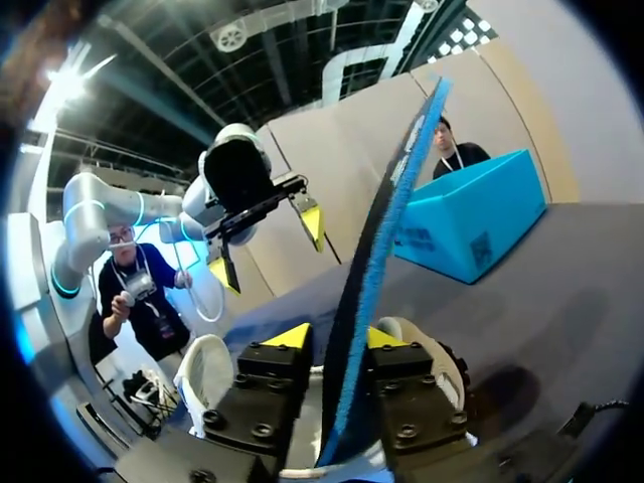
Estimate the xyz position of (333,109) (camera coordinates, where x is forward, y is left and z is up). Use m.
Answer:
(1.616, 0.025, 1.245)

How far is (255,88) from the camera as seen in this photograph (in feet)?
12.185

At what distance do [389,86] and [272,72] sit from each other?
3783mm

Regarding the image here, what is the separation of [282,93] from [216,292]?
203.21 inches

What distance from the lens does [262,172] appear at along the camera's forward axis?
0.221m

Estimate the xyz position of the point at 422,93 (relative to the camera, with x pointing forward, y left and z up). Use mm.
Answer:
(1432, -779, 1404)

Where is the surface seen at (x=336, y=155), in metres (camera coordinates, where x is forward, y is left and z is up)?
(1.634, -0.002, 0.759)

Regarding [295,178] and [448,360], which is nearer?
[448,360]

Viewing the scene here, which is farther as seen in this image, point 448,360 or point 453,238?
point 453,238

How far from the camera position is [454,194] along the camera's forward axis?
25.4 centimetres

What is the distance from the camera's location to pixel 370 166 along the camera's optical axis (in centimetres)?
172.2

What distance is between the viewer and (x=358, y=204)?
1698 millimetres

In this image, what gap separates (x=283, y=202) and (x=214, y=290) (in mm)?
1031

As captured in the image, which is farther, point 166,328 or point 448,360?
point 166,328

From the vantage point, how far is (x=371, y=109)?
5.153 feet

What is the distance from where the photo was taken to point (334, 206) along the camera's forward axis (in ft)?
5.371

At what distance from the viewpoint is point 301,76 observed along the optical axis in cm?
397.5

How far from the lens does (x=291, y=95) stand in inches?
178.00

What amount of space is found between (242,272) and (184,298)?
702 millimetres

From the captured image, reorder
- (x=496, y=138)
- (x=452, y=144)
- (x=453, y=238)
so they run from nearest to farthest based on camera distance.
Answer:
(x=453, y=238), (x=452, y=144), (x=496, y=138)

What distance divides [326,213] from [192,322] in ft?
5.735

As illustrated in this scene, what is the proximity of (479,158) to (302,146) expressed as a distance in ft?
4.398

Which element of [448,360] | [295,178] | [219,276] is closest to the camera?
[448,360]
